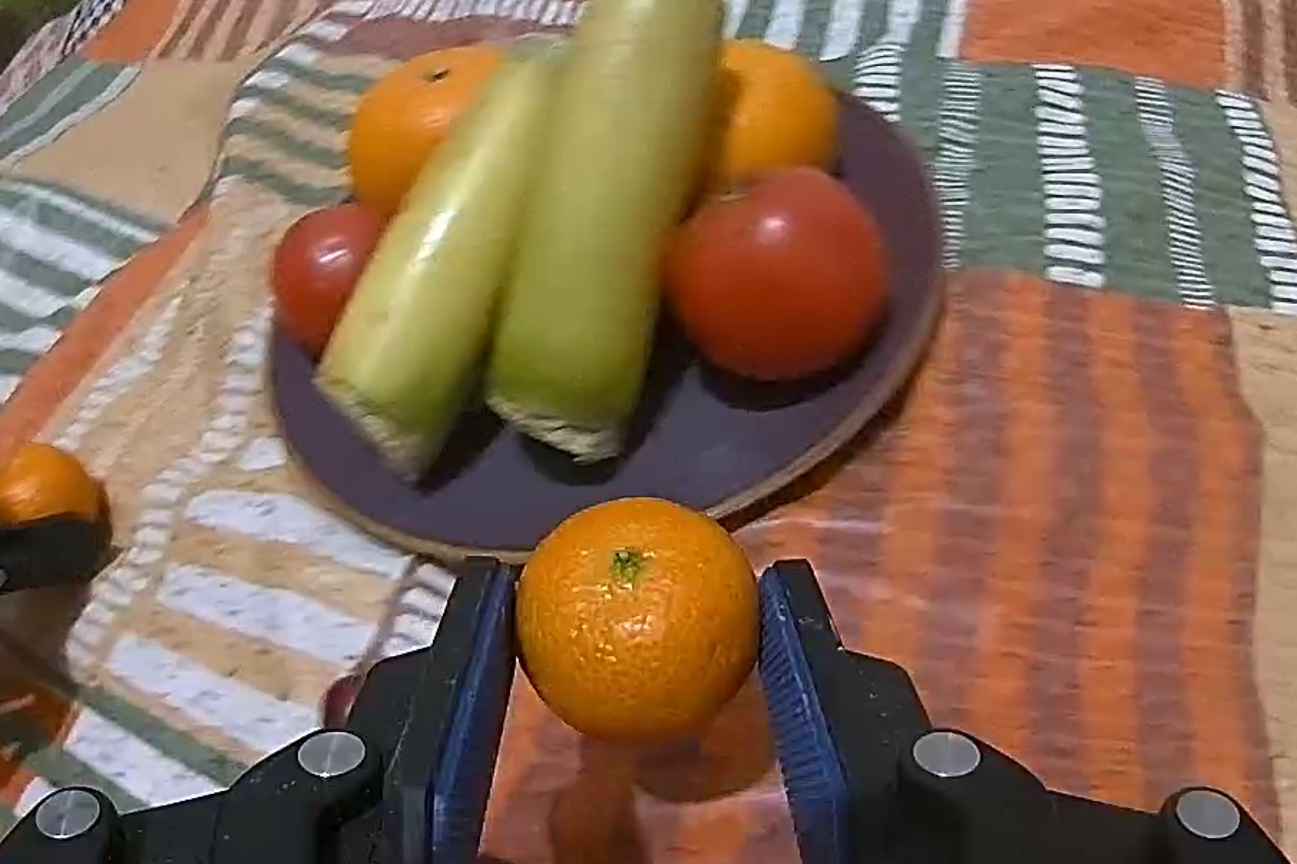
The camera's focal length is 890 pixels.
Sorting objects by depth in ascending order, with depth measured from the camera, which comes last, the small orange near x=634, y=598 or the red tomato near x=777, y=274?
the red tomato
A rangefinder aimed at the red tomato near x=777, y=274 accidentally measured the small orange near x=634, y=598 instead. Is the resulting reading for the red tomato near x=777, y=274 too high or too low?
too low
